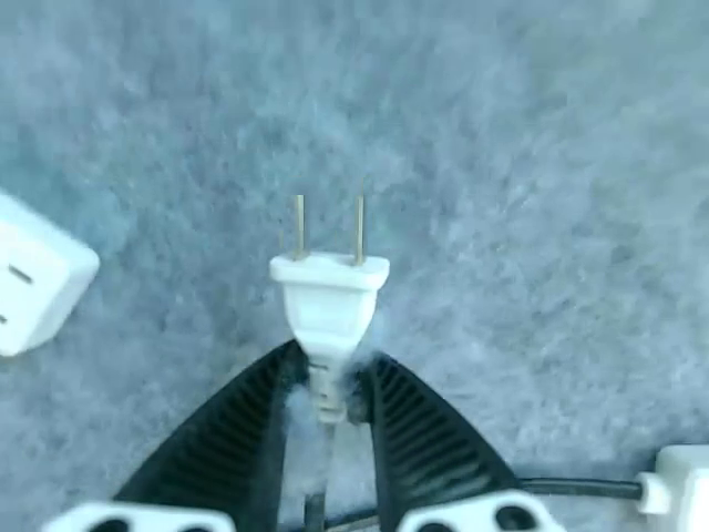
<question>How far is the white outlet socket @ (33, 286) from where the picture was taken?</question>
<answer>4.7 inches</answer>
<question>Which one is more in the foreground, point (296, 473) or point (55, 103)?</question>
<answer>point (55, 103)</answer>
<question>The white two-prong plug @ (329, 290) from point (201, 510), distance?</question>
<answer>2.0 inches</answer>
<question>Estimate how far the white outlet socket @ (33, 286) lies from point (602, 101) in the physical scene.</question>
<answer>6.2 inches</answer>
